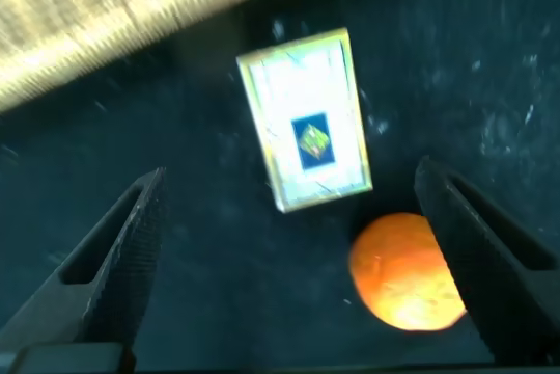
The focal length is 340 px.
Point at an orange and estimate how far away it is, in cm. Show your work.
Pixel: (399, 270)
Edge pixels: (377, 220), (424, 330)
Apparent size = √((424 - 377)² + (330 - 220)²) = 120 px
Real size ≈ 6.9 cm
Distance = focal length · real size / apparent size = 340 · 6.9 / 120 = 19.6 cm
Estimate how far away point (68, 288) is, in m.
0.07
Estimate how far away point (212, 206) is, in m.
0.23
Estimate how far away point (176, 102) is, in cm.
20.2
